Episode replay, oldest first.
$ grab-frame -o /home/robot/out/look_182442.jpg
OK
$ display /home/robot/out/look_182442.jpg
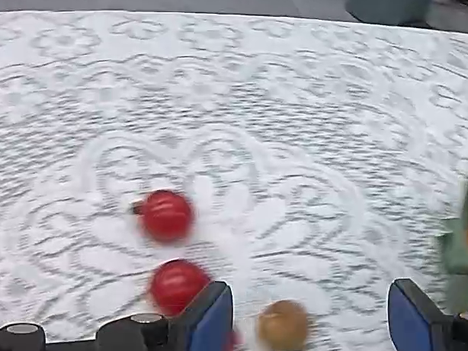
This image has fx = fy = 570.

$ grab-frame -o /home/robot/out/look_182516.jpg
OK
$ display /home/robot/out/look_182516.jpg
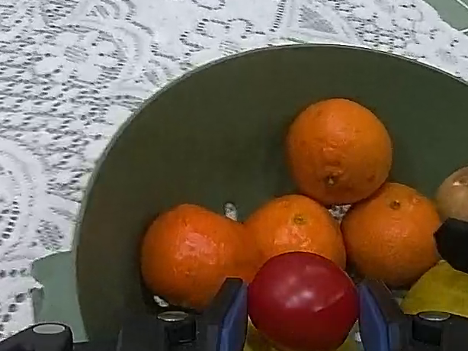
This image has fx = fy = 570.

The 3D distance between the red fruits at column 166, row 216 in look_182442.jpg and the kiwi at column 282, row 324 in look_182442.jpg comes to 92 mm.
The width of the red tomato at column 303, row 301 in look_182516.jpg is 29 mm.
